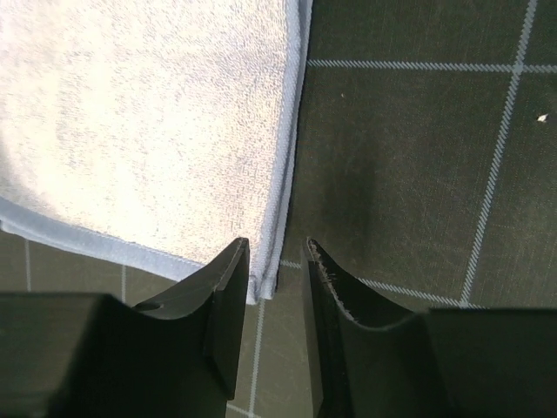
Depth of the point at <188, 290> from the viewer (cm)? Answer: 8.6
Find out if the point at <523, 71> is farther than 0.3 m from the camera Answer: no
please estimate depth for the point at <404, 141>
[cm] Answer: 16.3
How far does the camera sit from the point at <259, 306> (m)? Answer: 0.206
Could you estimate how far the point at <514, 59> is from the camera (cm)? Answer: 14.2
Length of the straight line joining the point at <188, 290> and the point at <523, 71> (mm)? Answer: 158
